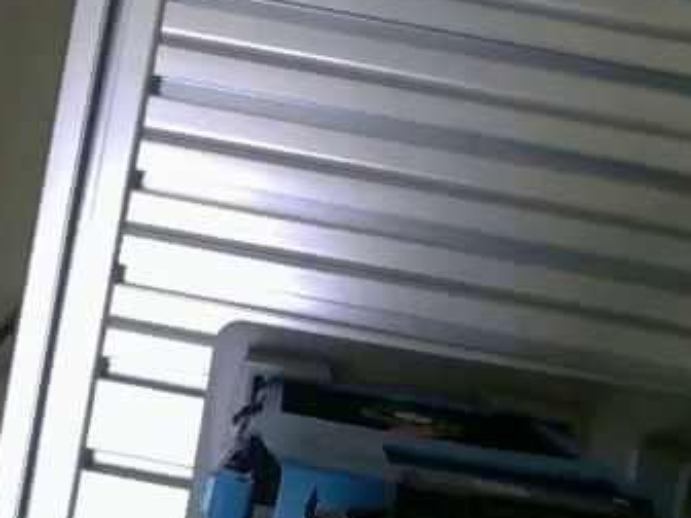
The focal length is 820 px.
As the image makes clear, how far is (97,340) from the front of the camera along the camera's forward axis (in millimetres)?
332

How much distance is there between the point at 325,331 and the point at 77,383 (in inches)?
4.17

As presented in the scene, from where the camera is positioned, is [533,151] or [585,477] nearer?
[585,477]

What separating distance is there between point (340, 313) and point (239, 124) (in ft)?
0.291

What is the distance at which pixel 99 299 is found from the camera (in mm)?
332

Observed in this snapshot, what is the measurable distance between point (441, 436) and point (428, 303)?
91 millimetres

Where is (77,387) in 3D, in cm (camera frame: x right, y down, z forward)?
(-11.2, 5.4, 33.1)

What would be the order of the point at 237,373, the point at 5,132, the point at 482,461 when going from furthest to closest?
the point at 5,132 > the point at 237,373 > the point at 482,461

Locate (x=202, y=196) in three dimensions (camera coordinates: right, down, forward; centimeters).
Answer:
(-6.0, -2.6, 33.9)

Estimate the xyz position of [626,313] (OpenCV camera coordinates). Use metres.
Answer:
(0.115, 0.023, 0.343)

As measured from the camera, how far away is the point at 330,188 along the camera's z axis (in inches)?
13.38

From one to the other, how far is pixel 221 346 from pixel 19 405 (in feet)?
0.295

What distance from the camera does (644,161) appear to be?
1.132ft

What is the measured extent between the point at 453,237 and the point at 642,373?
0.096 meters

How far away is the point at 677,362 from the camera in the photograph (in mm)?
344

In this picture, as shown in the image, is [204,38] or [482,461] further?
[204,38]

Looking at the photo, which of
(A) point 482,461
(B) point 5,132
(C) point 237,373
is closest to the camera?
(A) point 482,461

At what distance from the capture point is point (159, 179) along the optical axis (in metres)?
0.339

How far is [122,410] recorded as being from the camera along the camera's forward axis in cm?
33.2

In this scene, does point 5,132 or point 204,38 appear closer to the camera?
point 204,38

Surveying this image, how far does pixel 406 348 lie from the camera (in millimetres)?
335

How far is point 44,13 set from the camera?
1109mm

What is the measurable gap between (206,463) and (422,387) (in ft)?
0.307
